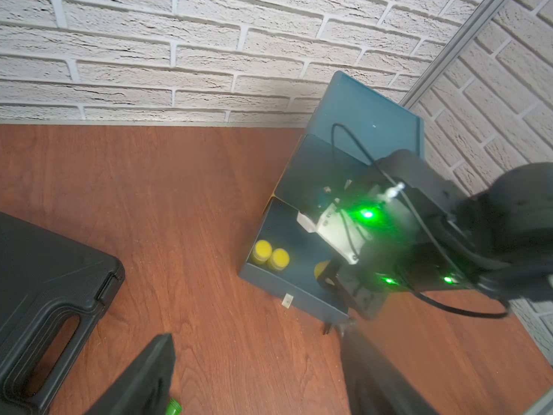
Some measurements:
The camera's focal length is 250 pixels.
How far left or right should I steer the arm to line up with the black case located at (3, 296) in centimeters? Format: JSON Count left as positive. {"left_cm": 29.9}
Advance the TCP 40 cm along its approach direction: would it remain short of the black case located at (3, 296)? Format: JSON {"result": false}
